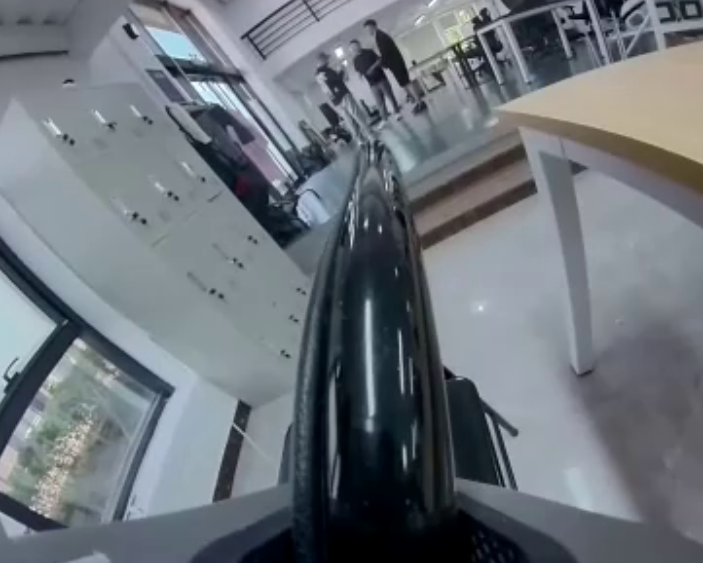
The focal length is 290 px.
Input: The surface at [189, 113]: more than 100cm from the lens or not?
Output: Yes.
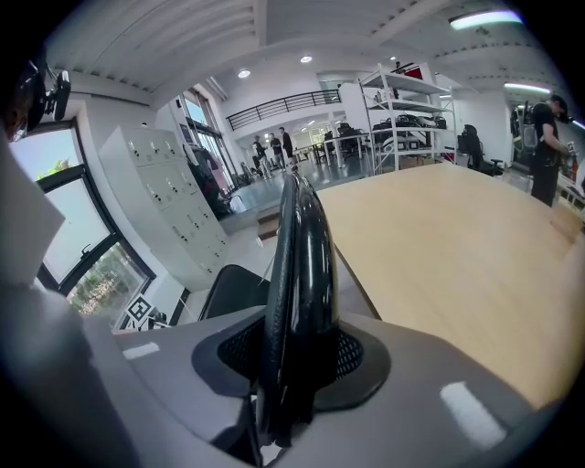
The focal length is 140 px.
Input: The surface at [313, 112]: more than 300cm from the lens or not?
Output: Yes.
